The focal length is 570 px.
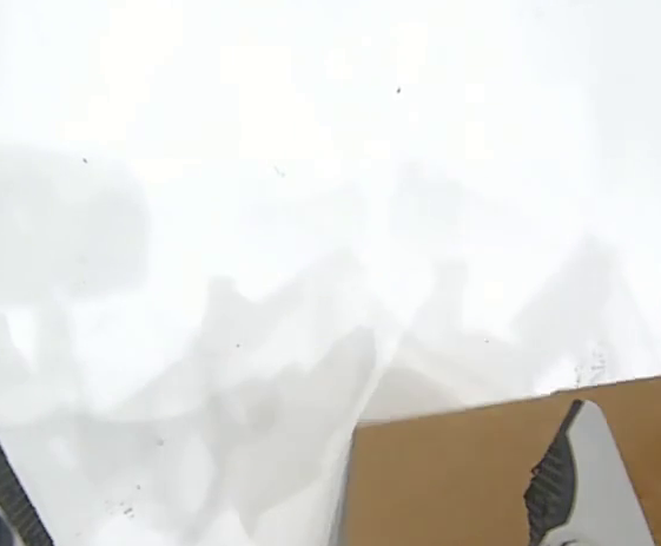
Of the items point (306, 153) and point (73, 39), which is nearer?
point (73, 39)

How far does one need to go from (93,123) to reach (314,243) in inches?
2.98

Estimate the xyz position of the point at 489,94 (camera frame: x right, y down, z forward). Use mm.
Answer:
(61, -68, 240)

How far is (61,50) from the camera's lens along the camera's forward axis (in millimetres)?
151

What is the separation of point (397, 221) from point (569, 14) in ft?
0.428

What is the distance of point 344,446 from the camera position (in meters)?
0.197

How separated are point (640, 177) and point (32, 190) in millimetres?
274

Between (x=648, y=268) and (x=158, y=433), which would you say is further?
(x=648, y=268)

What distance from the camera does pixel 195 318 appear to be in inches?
6.60

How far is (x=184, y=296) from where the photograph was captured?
0.166 metres

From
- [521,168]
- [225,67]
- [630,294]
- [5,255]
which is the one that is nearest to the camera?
[5,255]

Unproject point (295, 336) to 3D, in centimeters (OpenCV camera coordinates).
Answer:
(-1.2, 2.1, 18.7)

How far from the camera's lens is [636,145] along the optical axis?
29.5cm

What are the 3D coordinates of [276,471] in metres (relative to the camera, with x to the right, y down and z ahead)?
(-0.018, 0.066, 0.182)

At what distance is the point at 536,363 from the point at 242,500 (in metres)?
0.147

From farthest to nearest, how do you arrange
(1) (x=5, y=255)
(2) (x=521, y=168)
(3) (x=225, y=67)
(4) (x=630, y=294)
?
(4) (x=630, y=294), (2) (x=521, y=168), (3) (x=225, y=67), (1) (x=5, y=255)

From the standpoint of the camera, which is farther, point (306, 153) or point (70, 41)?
point (306, 153)

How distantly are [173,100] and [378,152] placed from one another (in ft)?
0.243

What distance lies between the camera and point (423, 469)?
0.563ft

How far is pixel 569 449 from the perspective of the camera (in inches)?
4.11

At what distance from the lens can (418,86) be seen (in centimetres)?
22.0

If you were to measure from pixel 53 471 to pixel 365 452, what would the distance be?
0.103 m

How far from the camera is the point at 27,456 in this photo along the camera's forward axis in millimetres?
139
